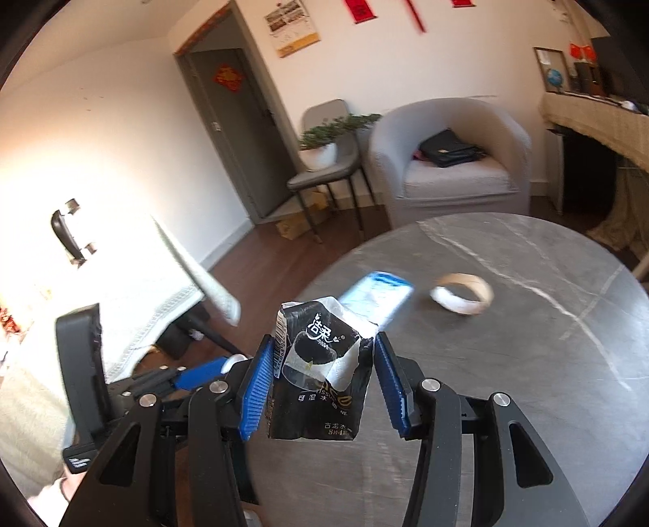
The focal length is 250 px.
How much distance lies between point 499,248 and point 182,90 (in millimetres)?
2595

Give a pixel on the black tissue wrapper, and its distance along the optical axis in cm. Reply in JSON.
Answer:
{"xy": [321, 381], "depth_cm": 9.9}

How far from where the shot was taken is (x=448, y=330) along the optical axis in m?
0.211

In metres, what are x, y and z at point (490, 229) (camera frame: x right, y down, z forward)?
(0.239, -0.063, 0.298)

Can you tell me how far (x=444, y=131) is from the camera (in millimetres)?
1098

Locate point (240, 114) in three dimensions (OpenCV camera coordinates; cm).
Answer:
(-86.0, -163.6, 208.0)

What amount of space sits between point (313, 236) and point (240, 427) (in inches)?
66.00

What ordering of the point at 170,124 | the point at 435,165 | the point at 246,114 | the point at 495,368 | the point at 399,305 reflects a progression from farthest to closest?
the point at 246,114
the point at 170,124
the point at 435,165
the point at 399,305
the point at 495,368

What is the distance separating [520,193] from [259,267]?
1.568 meters

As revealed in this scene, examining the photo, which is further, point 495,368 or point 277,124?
point 277,124

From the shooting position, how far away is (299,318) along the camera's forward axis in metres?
0.113

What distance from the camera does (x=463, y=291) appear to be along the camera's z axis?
0.784 ft

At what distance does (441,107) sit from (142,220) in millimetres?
1486

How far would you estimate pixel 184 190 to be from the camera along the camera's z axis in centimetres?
180.1

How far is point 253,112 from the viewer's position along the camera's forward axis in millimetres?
2212

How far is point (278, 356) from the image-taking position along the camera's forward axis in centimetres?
10.6

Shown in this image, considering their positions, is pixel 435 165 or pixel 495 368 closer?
pixel 495 368

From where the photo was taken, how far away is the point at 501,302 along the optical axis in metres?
0.206
